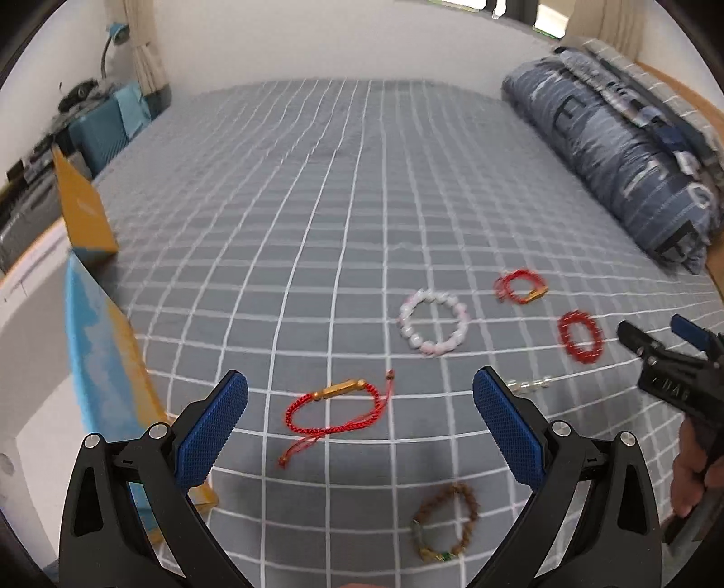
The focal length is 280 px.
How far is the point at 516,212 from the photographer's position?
408mm

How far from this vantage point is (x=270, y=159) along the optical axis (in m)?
0.491

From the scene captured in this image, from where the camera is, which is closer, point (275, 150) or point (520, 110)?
point (275, 150)

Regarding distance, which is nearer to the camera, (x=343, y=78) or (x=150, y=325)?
(x=150, y=325)

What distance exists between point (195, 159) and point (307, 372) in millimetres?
592

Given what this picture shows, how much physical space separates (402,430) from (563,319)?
230 mm

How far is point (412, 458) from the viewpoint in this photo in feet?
0.600

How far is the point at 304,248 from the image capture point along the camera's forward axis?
32.0 cm

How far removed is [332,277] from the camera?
291mm

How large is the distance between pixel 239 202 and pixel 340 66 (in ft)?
2.696

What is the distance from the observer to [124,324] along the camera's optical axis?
0.729 feet

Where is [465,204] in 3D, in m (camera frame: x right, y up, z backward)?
(0.168, 0.148, -0.407)

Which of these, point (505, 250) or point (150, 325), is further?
point (505, 250)

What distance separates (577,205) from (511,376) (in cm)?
51.3

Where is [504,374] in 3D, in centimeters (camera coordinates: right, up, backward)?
(13.2, -7.1, -22.5)

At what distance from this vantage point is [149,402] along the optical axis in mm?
176

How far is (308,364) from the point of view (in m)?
0.227

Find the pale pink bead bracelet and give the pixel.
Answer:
(433,322)

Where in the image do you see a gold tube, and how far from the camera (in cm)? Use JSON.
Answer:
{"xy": [339, 390], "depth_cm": 21.0}

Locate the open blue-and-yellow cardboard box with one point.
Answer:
(104, 362)
